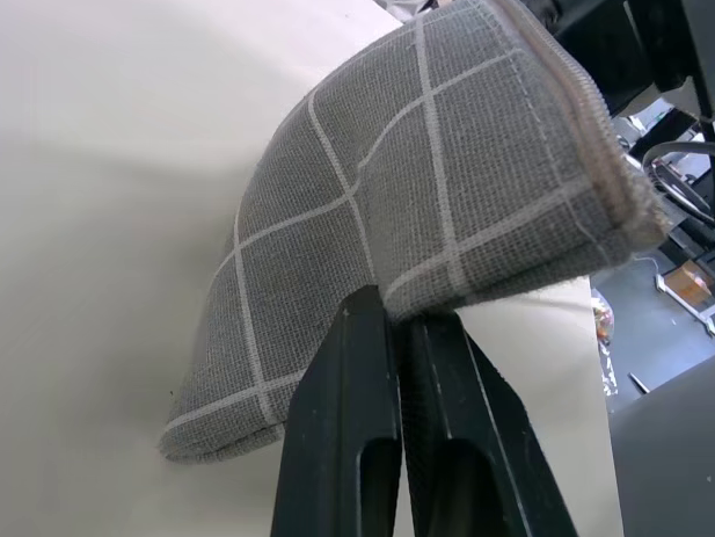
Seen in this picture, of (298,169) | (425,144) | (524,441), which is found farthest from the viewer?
(298,169)

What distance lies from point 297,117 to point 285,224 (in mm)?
38

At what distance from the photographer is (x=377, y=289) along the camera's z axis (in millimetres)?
85

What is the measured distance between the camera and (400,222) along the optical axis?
0.086 m

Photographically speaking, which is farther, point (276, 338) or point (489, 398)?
point (276, 338)

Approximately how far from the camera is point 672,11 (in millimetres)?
155

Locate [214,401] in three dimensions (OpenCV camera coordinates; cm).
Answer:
(-3.3, 3.1, 10.4)

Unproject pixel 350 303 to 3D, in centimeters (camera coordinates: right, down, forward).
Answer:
(-0.1, 0.6, 7.8)

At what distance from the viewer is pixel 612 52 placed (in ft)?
0.562

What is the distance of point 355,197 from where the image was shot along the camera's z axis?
114mm

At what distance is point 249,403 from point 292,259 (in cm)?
3.7

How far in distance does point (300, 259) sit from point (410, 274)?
4.5cm

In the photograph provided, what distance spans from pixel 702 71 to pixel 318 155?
0.144 m

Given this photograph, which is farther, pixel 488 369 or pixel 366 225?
pixel 366 225

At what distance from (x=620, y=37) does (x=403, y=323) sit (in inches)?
6.19

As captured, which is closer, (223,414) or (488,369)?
(488,369)

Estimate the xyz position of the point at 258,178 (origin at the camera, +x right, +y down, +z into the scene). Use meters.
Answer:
(-0.030, -0.027, 0.139)

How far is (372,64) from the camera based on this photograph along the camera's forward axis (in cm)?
12.2

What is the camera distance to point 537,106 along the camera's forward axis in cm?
7.9

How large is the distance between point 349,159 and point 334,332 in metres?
0.061

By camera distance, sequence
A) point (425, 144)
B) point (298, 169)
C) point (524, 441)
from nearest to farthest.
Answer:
point (524, 441) → point (425, 144) → point (298, 169)

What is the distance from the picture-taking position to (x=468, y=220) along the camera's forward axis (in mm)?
74

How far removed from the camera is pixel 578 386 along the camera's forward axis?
0.271 m
